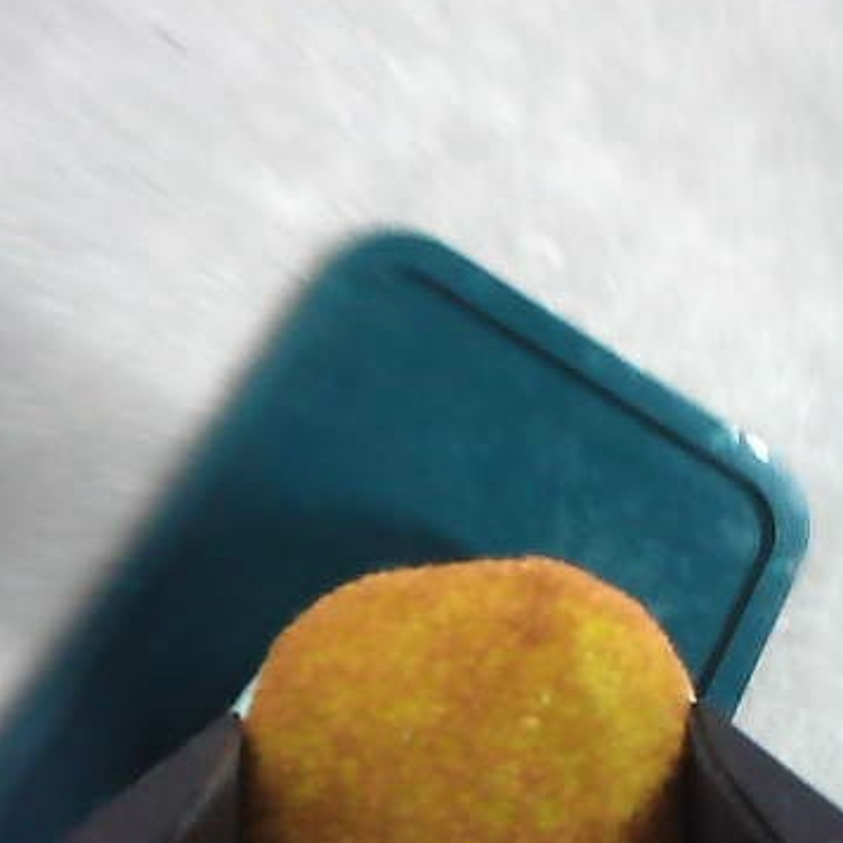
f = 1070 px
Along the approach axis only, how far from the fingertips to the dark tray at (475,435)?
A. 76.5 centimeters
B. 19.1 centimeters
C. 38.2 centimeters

B

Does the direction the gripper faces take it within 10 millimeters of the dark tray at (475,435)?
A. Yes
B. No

B

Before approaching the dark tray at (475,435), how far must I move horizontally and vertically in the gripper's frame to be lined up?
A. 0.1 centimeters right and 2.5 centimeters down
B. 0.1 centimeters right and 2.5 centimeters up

A

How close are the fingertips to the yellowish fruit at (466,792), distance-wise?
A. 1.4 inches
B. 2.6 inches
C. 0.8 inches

C

